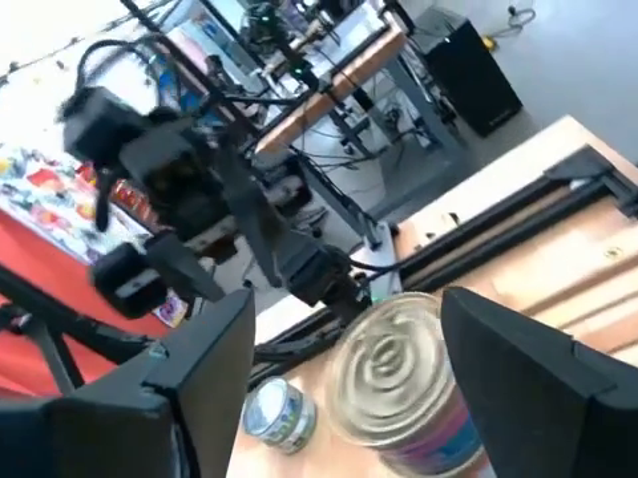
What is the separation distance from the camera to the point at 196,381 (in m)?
0.068

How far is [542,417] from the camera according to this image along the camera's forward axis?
6.9 cm

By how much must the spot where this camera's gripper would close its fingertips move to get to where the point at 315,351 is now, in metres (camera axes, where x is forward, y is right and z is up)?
(0.576, -0.012, -0.159)

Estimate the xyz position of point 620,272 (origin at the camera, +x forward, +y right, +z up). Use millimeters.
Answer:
(268, 182, -21)

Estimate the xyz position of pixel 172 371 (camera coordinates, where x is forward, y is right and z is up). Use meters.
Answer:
(0.066, -0.023, -0.020)

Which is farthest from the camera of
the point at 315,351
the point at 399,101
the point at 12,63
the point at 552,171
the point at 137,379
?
the point at 12,63

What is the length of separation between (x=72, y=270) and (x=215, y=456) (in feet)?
9.082

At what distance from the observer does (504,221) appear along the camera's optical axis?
0.591 m

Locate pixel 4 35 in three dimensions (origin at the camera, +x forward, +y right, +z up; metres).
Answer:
(3.145, -2.367, 1.537)

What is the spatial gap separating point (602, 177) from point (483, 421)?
513 millimetres

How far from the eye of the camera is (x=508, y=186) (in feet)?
2.061

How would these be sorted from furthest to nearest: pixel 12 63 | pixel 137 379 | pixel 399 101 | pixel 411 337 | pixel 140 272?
pixel 12 63
pixel 399 101
pixel 140 272
pixel 411 337
pixel 137 379

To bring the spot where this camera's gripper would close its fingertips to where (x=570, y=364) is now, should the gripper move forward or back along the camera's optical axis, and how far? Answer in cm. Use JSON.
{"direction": "back", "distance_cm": 4.0}

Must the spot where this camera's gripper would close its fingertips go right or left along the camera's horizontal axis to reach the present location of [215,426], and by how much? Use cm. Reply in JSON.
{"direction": "left", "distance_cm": 2.5}

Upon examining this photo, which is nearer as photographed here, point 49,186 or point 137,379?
point 137,379

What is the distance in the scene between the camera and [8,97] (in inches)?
123.38

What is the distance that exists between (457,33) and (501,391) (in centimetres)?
208.7

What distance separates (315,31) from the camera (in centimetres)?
220.9

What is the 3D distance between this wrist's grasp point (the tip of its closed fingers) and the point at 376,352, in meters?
0.134

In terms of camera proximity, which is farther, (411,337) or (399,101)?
(399,101)

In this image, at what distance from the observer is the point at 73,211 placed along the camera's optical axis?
2.702 meters

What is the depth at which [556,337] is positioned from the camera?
0.079m

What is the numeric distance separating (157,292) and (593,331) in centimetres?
29.6

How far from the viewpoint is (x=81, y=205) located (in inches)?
110.75

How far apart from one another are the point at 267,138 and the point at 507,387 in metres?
1.823

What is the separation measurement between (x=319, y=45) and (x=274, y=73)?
263mm

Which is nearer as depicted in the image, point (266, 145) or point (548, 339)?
point (548, 339)
